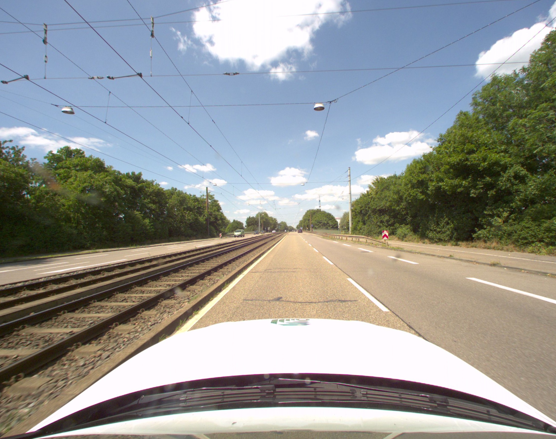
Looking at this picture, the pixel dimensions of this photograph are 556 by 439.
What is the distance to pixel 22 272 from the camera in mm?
11042

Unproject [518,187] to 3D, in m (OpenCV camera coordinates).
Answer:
(12.60, -1.65, 12.07)

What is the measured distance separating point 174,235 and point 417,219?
4112 cm

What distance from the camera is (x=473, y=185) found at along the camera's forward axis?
14203 millimetres

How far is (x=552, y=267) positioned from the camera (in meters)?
7.84

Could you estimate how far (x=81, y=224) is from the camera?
28303 millimetres

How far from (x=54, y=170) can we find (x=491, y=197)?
46500 mm

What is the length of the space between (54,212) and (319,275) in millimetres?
33361

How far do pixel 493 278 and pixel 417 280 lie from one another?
2454 mm

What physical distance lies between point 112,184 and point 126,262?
26.1 metres

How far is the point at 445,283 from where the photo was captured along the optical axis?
6.19 metres

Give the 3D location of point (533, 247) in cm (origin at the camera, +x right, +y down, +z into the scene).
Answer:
(1262, 135, 1123)

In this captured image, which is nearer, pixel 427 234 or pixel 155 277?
pixel 155 277

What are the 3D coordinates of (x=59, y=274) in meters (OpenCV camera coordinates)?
(-7.87, 1.98, 8.86)

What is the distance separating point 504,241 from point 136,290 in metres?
17.4

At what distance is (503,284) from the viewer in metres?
6.04

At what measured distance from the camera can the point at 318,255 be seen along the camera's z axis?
45.1 feet

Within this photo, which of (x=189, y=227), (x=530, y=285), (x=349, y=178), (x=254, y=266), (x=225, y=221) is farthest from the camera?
(x=225, y=221)

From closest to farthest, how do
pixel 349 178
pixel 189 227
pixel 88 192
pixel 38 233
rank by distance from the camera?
pixel 38 233 < pixel 88 192 < pixel 349 178 < pixel 189 227

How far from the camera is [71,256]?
65.2 ft

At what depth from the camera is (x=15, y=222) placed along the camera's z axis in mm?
22179

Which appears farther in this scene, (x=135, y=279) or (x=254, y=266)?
(x=254, y=266)

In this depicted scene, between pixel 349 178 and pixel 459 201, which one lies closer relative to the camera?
pixel 459 201
